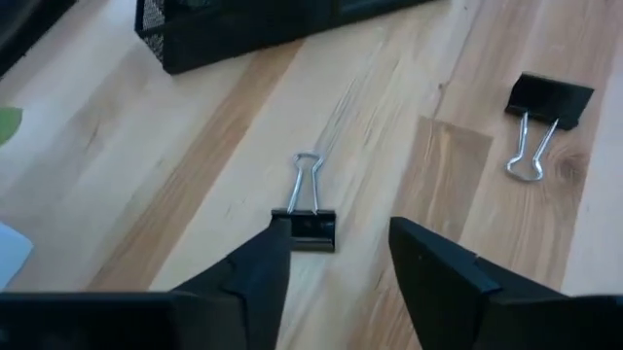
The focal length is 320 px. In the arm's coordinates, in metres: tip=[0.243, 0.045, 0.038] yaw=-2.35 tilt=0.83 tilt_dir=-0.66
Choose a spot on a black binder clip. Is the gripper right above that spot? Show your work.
Black binder clip: pixel (311, 226)
Spot straight below the gripper: (347, 263)
Gap right in the image ≈ -0.017 m
Gap up in the image ≈ 0.018 m
Image right, in the arm's axes = (cos(yaw), sin(yaw)) = (cos(-2.35), sin(-2.35)) = (-0.703, -0.711)
Image up, in the arm's axes = (-sin(yaw), cos(yaw)) = (0.711, -0.703)
Move = gap right × image right + gap up × image up = -0.017 × (-0.703, -0.711) + 0.018 × (0.711, -0.703) = (0.025, -0.001) m
New position = tip + move = (0.243, 0.045) + (0.025, -0.001) = (0.268, 0.044) m
Length of the move = √(0.025² + (-0.001)²) = 0.025 m
Lined up (within 0.02 m)? 0.025 ≥ 0.02, so no
